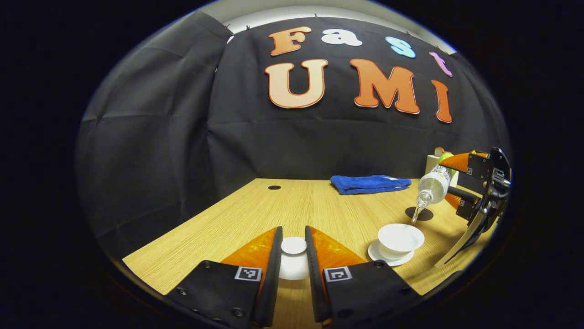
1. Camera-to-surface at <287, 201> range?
50.1 cm
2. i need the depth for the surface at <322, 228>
32.5 cm
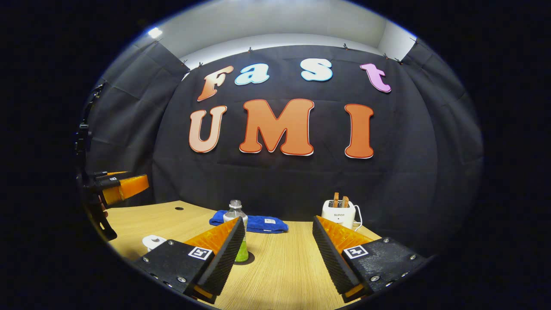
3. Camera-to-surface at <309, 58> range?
72.7 cm
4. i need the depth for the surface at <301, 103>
65.4 cm
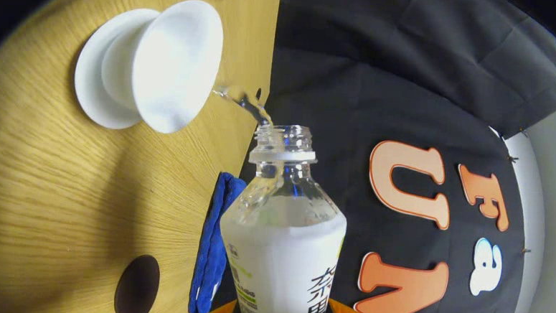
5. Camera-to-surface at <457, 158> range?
63.7 cm
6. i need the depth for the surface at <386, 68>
68.1 cm
